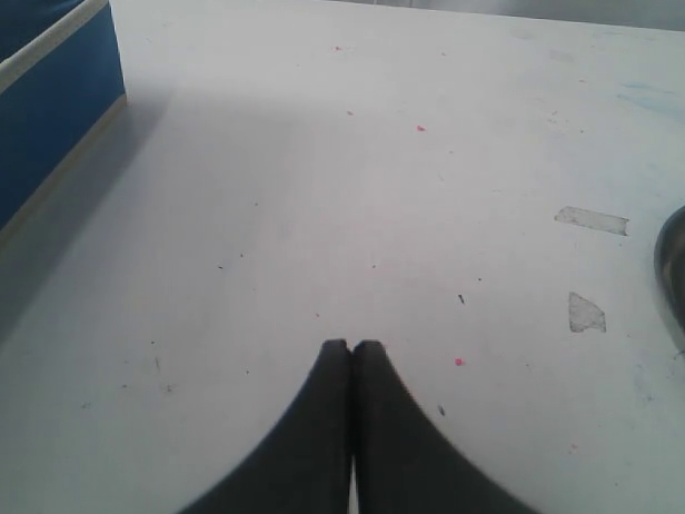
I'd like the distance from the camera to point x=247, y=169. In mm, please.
Around 389mm
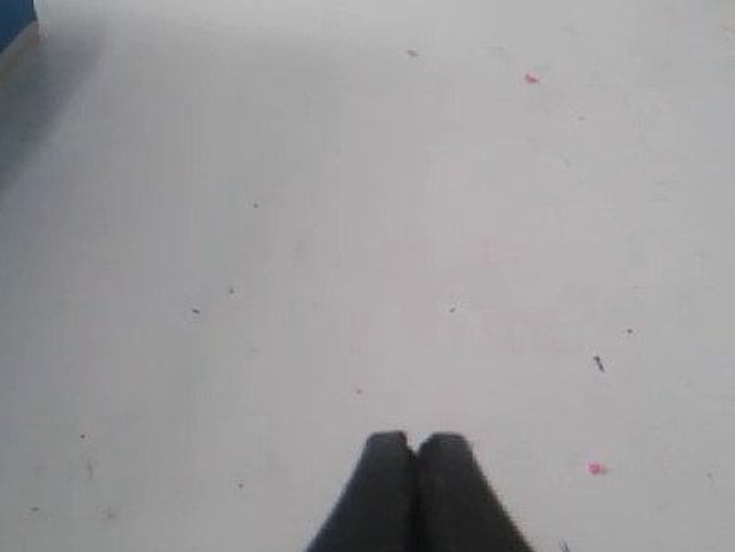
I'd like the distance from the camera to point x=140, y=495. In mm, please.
Around 266mm
